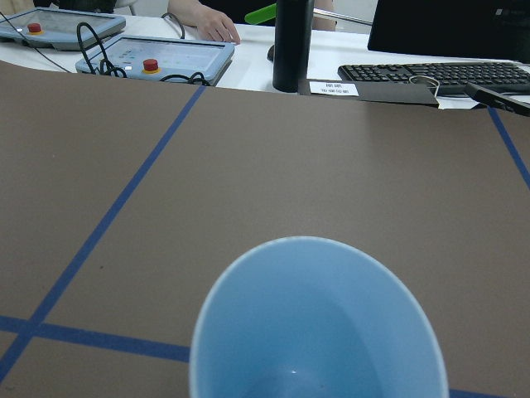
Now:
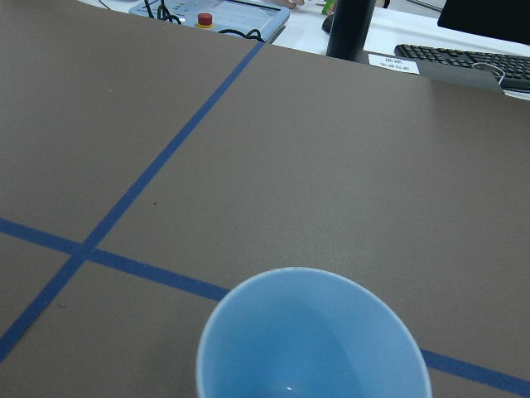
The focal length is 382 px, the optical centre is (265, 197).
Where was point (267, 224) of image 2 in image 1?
[212, 271]
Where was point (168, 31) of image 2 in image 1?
[111, 86]
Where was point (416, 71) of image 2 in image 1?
[356, 93]
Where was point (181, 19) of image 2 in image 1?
[127, 67]
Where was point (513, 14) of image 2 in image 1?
[435, 31]
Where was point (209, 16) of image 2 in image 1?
[155, 61]
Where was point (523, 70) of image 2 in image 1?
[459, 75]
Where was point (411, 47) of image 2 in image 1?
[353, 67]
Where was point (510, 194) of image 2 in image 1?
[444, 206]
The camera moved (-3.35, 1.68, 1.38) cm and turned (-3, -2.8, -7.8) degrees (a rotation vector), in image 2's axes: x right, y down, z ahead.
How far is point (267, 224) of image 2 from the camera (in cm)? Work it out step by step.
Match in image 1: (212, 271)
Lens distortion: small
Without the rotation = (212, 271) rotated by (3, 2.8, 7.8) degrees = (223, 244)
Shift in x = 223 - 267 = -44 px
Pixels from centre = 223 - 265 = -42 px
Depth = (focal length · move right - pixels from centre · move ahead) / shift = (382 · (-3.35) - (-42) · 1.38) / (-44) = (-1279.7 - (-57.96)) / (-44) = -1221.74 / (-44) = 27.8 cm
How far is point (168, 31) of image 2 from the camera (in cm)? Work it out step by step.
Match in image 1: (111, 86)
Lens distortion: small
Without the rotation = (111, 86) rotated by (3, 2.8, 7.8) degrees = (147, 47)
Shift in x = 147 - 168 = -21 px
Pixels from centre = 147 - 265 = -118 px
Depth = (focal length · move right - pixels from centre · move ahead) / shift = (382 · (-3.35) - (-118) · 1.38) / (-21) = (-1279.7 - (-162.84)) / (-21) = -1116.86 / (-21) = 53.2 cm
